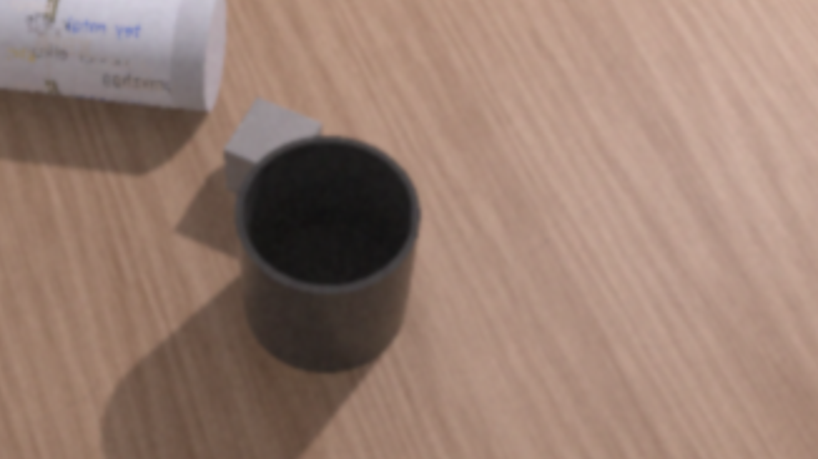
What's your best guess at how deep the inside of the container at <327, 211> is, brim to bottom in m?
0.06 m.
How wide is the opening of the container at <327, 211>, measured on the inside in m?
0.07 m.
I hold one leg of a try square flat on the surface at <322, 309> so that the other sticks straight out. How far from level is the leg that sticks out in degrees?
0°.
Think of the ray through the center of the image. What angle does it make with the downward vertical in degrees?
32°.
